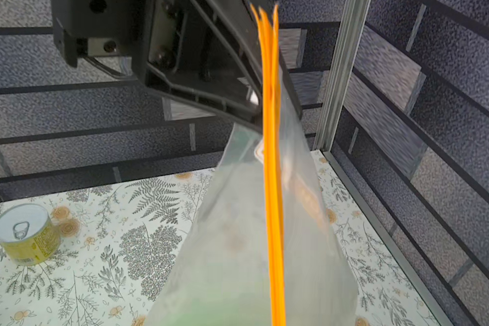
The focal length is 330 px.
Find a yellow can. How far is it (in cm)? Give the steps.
Location: (24, 231)
Opposite edges: (10, 209), (46, 259)
Size in pixels = sqrt((46 - 10)**2 + (259 - 209)**2) = 62 px
True size ~ 9.4 cm
Depth = focal length * true size / size in pixels = 330 * 9.4 / 62 = 50.0 cm
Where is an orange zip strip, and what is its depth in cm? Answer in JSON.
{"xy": [268, 31], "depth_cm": 11.8}
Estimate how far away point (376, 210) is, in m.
0.762
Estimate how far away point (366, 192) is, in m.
0.784
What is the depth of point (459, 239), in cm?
56.8
